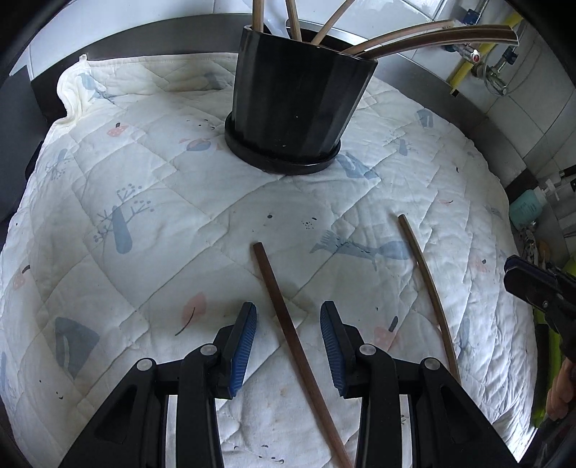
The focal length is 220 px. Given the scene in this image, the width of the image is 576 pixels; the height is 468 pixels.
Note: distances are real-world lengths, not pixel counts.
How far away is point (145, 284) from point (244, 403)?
91 millimetres

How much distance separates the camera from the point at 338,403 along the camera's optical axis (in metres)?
0.11

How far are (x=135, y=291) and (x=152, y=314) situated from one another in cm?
1.9

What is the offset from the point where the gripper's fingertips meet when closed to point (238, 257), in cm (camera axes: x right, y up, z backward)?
(-3.1, 3.0, -0.8)

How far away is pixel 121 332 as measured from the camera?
3.89 inches

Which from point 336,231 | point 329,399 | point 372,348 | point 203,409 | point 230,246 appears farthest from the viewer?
point 336,231

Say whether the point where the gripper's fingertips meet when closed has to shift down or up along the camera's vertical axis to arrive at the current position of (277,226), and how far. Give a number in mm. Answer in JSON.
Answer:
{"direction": "up", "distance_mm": 51}

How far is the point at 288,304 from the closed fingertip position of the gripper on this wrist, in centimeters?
0.2

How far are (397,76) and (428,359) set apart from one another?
410 mm

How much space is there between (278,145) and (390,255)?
0.12 metres

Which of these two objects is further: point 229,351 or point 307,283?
point 307,283

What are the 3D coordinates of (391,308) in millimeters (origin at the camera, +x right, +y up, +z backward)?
(75, -42, -146)

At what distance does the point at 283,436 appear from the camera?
0.09 m

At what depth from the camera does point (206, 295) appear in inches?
4.83

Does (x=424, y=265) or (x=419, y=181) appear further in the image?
(x=419, y=181)

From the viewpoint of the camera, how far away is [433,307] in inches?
5.99

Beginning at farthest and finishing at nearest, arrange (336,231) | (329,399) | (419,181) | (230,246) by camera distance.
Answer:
(419,181) > (336,231) > (230,246) > (329,399)

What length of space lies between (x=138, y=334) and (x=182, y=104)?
9.70 inches

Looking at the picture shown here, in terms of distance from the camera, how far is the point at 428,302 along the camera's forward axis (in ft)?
0.51

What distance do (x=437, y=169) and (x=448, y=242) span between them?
139 mm

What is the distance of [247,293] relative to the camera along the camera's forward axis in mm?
129

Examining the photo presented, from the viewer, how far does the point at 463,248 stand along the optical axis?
0.20 meters

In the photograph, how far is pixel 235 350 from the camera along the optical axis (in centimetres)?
8.0

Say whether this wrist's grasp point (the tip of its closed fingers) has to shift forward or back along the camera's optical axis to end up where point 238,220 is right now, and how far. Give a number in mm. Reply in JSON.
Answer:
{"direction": "forward", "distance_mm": 19}

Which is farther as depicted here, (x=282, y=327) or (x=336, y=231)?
(x=336, y=231)

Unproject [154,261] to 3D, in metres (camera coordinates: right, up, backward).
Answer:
(-0.085, -0.008, -0.123)

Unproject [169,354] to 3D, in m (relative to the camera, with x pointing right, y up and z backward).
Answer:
(-0.068, -0.059, -0.102)
